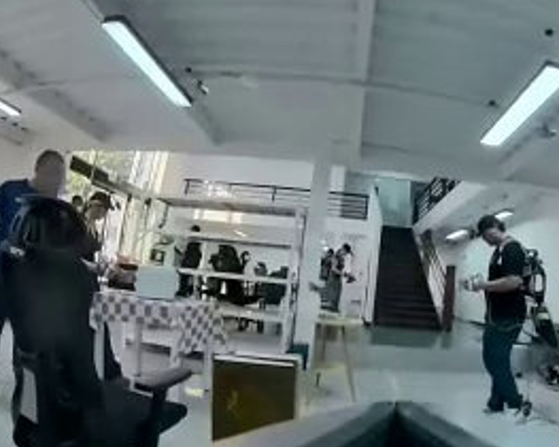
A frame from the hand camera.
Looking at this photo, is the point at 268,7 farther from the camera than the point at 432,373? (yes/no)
no
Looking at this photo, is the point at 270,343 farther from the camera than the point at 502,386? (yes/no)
yes
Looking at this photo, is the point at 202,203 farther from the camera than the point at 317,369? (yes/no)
yes
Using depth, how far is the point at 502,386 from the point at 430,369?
1.73m
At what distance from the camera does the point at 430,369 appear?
3.55m
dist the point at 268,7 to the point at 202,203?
2.45m
